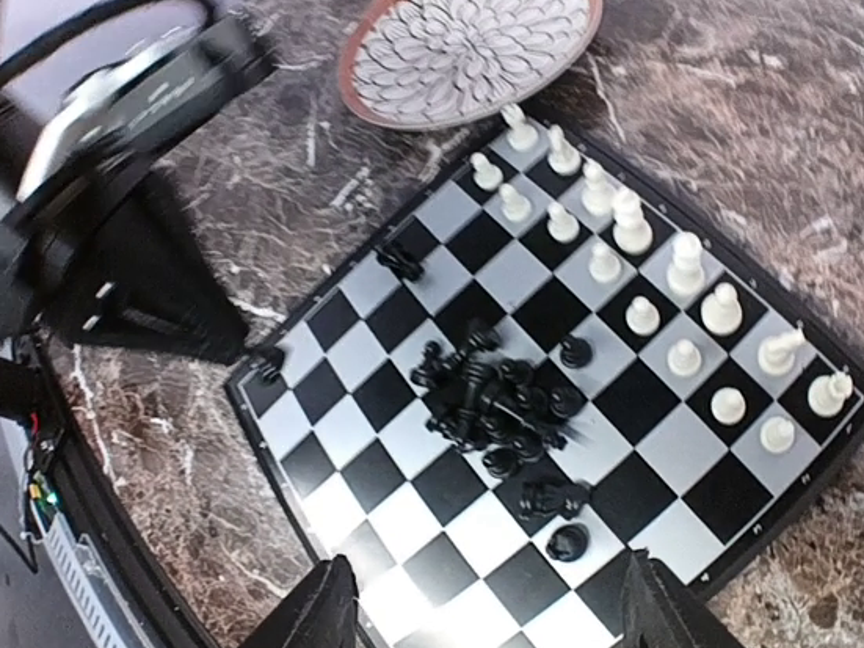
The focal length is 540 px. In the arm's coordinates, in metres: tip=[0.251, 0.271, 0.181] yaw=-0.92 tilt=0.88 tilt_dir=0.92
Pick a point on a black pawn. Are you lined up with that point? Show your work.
Black pawn: pixel (569, 542)
Spot straight below the gripper: (589, 551)
Gap right in the image ≈ -0.009 m
Gap up in the image ≈ 0.005 m
Image right, in the arm's axes = (cos(yaw), sin(yaw)) = (cos(-0.92), sin(-0.92)) = (0.606, -0.796)
Image up, in the arm's axes = (-sin(yaw), cos(yaw)) = (0.796, 0.606)
Move = gap right × image right + gap up × image up = -0.009 × (0.606, -0.796) + 0.005 × (0.796, 0.606) = (-0.001, 0.010) m
New position = tip + move = (0.251, 0.271) + (-0.001, 0.010) = (0.250, 0.281) m
Length of the move = √((-0.001)² + 0.010²) = 0.010 m
Lined up (within 0.02 m)? 0.010 < 0.02, so yes
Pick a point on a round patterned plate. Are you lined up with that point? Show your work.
Round patterned plate: pixel (468, 38)
Spot straight below the gripper: (589, 551)
Gap right in the image ≈ -0.065 m
Gap up in the image ≈ 0.359 m
Image right, in the arm's axes = (cos(yaw), sin(yaw)) = (cos(-0.92), sin(-0.92)) = (0.606, -0.796)
Image up, in the arm's axes = (-sin(yaw), cos(yaw)) = (0.796, 0.606)
Move = gap right × image right + gap up × image up = -0.065 × (0.606, -0.796) + 0.359 × (0.796, 0.606) = (0.246, 0.269) m
New position = tip + move = (0.251, 0.271) + (0.246, 0.269) = (0.497, 0.540) m
Length of the move = √(0.246² + 0.269²) = 0.365 m
Lined up (within 0.02 m)? 0.365 ≥ 0.02, so no
